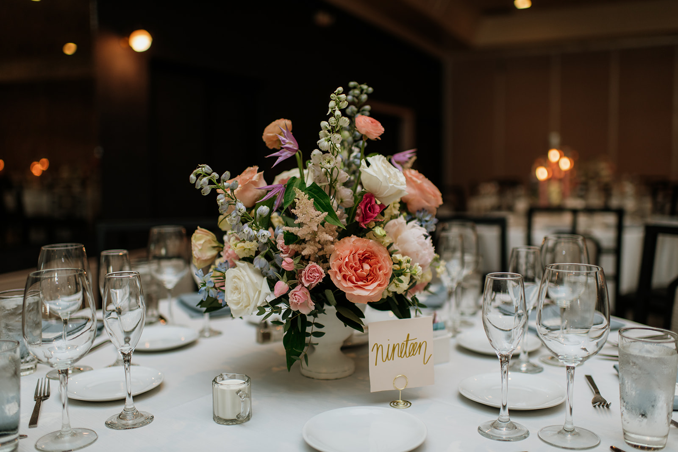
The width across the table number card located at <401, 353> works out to 10 cm.
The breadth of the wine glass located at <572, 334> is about 9 cm.
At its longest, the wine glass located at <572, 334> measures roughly 23 cm.
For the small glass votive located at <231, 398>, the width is 5 cm.
